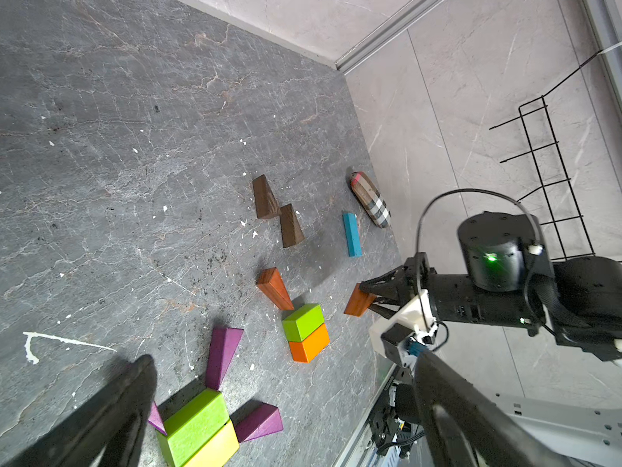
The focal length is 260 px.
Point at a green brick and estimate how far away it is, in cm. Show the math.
Pixel: (197, 422)
Edge pixels: (178, 411), (207, 442)
Apparent span = sqrt((207 - 178)^2 + (442 - 411)^2) = 42 px
True span: about 3.9 cm
Distance = focal length * true span / apparent span = 260 * 3.9 / 42 = 24.1 cm
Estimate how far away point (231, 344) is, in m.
0.293
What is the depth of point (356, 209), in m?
0.630
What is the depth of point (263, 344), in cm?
35.9
